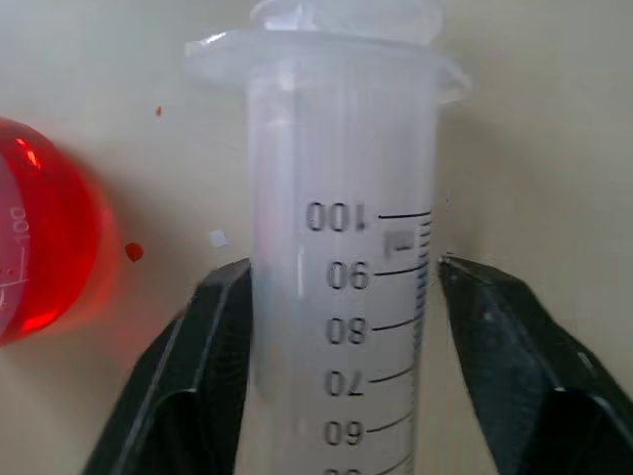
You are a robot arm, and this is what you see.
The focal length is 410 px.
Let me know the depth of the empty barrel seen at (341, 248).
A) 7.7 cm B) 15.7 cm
A
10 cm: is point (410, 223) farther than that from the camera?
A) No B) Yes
A
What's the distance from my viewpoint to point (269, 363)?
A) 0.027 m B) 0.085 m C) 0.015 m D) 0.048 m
B
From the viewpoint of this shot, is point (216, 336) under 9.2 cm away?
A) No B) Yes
B
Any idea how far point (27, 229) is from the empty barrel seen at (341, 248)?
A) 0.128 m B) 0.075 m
B
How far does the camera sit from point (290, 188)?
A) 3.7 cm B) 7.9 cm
B
